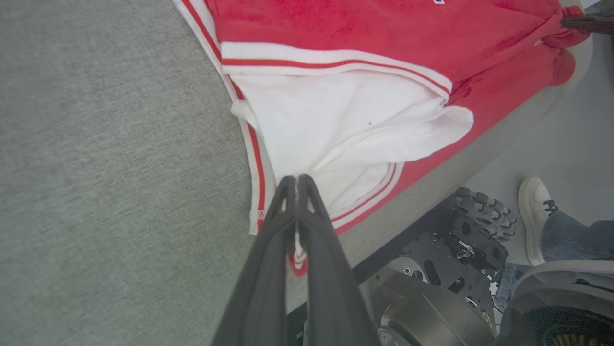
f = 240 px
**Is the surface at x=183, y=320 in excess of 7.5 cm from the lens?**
Yes

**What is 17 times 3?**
51

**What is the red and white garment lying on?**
The red and white garment is lying on a grey surface.

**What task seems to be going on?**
A robot gripper seems to be handling or folding a piece of clothing.

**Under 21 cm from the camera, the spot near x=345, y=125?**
Yes

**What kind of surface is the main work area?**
It is a flat, plain grey surface.

